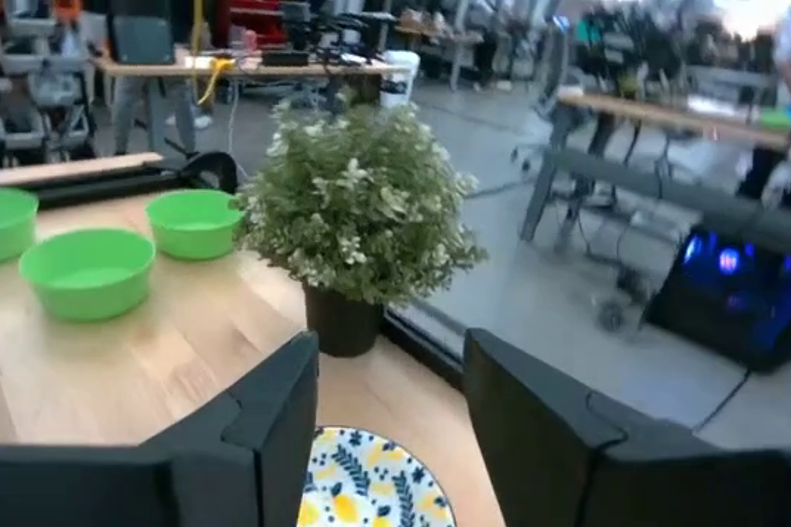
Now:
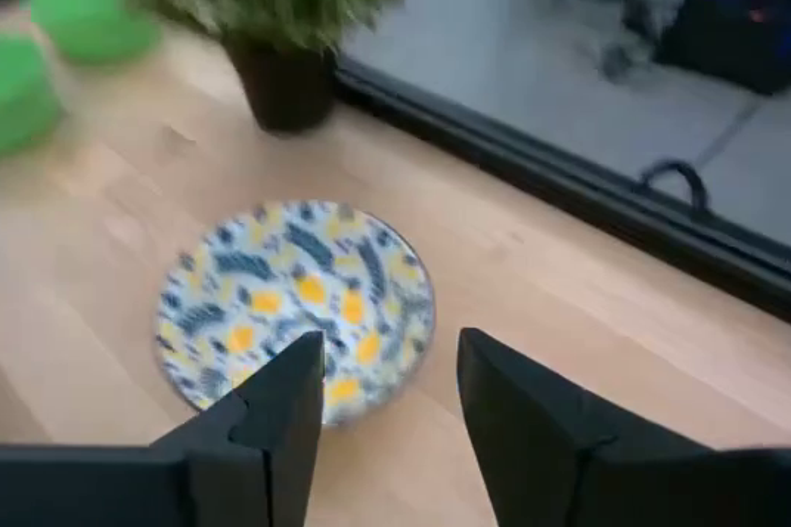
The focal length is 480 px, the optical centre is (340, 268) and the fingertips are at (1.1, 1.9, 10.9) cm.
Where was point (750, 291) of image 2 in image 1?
out of view
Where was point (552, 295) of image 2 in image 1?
out of view
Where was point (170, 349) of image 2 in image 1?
out of view
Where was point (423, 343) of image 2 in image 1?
out of view
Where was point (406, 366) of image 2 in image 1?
out of view
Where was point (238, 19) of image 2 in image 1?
[332, 281]
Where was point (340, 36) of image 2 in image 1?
[401, 301]
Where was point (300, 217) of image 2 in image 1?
[349, 442]
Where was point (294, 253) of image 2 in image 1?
[337, 472]
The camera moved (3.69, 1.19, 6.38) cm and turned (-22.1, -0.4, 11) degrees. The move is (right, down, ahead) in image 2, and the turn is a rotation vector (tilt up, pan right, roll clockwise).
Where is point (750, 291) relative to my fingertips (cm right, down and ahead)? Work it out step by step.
Same point in image 1: out of view, so can't triangulate
Depth ≈ 25.9 cm
Right of the camera ≈ 22.4 cm
Down from the camera ≈ 1.2 cm
From the fingertips = (right, down, depth) − fingertips = (22.4, 1.2, 25.9) − (1.1, 1.9, 10.9) = (21.3, -0.7, 15.0) cm
Between the fingers? no
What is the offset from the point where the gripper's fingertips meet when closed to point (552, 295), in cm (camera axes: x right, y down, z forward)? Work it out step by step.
Same point in image 1: out of view, so can't triangulate
Depth ≈ 27.2 cm
Right of the camera = (x − centre x) × depth / focal length = (552 − 340) × 27.2 / 480 = 12.0 cm
Down from the camera = (y − centre y) × depth / focal length = (295 − 268) × 27.2 / 480 = 1.5 cm
From the fingertips = (right, down, depth) − fingertips = (12.0, 1.5, 27.2) − (1.1, 1.9, 10.9) = (10.9, -0.4, 16.3) cm
Between the fingers? no
